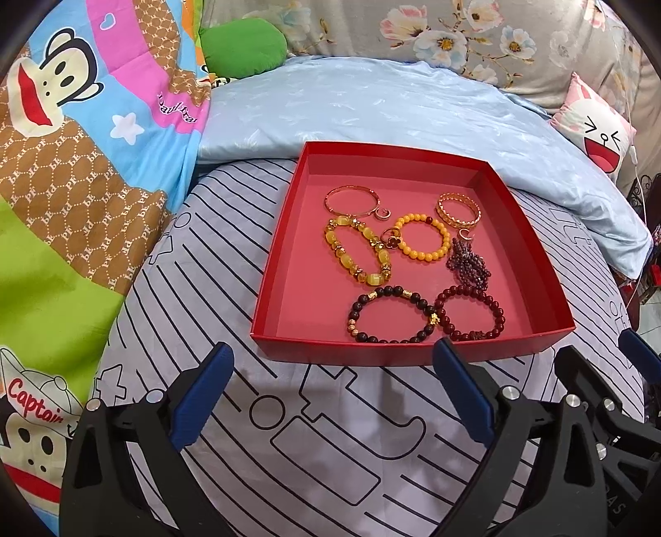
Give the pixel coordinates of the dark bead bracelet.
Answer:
[391,314]

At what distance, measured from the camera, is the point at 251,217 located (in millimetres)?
268

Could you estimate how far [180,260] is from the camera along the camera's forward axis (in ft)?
0.753

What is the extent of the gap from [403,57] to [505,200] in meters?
0.911

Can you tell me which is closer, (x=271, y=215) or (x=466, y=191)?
(x=271, y=215)

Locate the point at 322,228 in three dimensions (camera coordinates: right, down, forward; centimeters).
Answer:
(-0.8, -4.1, 25.3)

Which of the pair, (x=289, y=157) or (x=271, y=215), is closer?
(x=271, y=215)

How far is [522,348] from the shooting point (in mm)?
146

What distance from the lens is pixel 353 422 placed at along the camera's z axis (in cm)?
14.8

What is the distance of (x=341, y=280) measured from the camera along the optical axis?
0.708ft

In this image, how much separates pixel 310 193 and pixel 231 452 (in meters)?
0.269

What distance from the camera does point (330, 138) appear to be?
306 millimetres

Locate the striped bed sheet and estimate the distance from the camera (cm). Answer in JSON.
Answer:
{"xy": [248, 413], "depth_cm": 15.0}

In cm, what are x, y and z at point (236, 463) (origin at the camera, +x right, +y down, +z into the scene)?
(-6.5, 13.3, 12.7)

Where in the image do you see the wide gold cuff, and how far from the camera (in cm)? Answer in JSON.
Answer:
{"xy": [459, 209], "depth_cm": 27.6}

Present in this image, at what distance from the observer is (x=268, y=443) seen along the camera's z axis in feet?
0.455

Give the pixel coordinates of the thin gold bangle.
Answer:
(351,200)

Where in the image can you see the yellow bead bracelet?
(422, 242)

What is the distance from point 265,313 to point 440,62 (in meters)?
1.134

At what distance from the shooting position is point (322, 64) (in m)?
0.684

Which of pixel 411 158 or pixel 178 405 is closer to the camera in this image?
pixel 178 405

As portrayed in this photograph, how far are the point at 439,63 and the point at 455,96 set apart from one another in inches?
14.68

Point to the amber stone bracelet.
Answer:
(360, 250)
